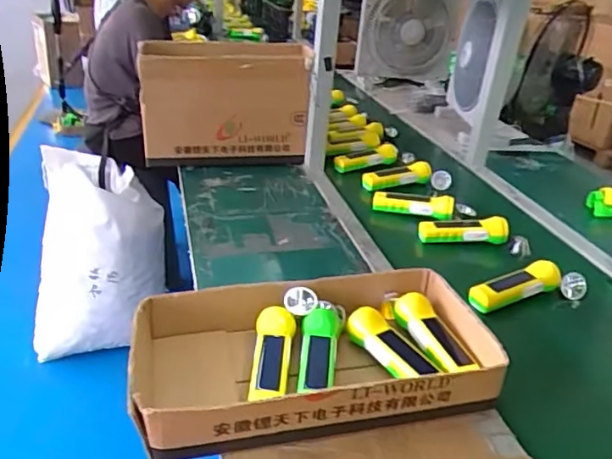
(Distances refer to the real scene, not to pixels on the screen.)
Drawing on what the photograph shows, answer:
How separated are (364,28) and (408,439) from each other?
1624 millimetres

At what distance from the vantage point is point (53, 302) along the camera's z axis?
65.17 inches

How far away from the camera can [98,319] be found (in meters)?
1.636

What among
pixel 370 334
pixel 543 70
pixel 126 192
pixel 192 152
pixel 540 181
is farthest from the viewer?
pixel 543 70

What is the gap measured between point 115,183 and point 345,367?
126.4cm

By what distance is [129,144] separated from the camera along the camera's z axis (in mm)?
1763

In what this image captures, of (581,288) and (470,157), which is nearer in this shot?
(581,288)

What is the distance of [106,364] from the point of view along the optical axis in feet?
5.390

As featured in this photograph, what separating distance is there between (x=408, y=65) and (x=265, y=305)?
1.539 metres

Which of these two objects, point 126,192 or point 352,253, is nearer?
point 352,253

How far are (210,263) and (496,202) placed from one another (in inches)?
26.79

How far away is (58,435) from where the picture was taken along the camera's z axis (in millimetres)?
1605

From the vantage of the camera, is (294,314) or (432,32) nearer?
(294,314)

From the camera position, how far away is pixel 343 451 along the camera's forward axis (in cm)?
61.2

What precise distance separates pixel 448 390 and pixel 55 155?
1.486 m

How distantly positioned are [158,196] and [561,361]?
1.406 meters

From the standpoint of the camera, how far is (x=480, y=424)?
65.5cm

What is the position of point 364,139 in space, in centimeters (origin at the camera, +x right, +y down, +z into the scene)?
(15.3, -23.5, 144.8)

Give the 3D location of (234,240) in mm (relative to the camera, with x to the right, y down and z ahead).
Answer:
(-129, 19, 1005)

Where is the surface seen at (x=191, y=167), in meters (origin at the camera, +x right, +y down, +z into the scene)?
(-0.261, -0.142, 1.267)

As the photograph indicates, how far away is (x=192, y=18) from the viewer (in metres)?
2.644

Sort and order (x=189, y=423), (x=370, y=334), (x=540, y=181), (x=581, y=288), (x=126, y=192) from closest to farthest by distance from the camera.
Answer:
(x=189, y=423) → (x=370, y=334) → (x=581, y=288) → (x=540, y=181) → (x=126, y=192)

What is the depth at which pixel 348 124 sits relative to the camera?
61.76 inches
